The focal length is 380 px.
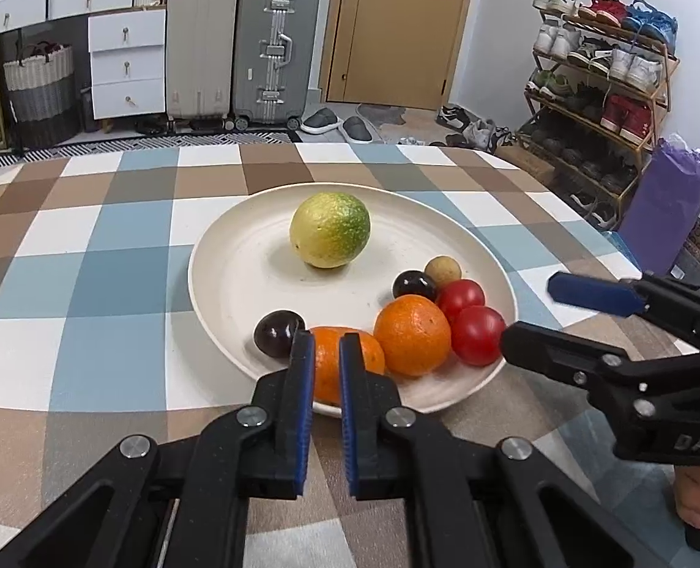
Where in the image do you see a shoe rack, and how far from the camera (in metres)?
[601, 69], 1.039 metres

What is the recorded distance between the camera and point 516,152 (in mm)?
1474

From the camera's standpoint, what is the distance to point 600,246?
359 mm

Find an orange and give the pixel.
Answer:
(334,361)

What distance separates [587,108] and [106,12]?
2.046 meters

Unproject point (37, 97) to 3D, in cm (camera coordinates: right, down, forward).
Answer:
(-132.4, -75.5, 102.9)

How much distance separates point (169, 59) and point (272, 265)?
1512mm

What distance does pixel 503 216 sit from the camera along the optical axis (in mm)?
361

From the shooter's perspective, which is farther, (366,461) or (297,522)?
(297,522)

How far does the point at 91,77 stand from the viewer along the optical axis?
1237 millimetres

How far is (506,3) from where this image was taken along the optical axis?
1.645m

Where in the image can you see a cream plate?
(240,252)

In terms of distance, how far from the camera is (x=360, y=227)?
0.226 metres

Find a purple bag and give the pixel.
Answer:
[661,205]

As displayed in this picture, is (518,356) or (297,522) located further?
(518,356)

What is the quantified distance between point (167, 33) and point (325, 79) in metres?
1.063

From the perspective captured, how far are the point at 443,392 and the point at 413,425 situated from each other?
0.116 meters

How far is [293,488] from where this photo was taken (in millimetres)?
66

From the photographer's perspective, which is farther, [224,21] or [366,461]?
[224,21]

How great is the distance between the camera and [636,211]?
1.104 metres

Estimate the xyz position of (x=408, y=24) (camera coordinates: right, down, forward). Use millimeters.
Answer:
(386, -1568, 1886)
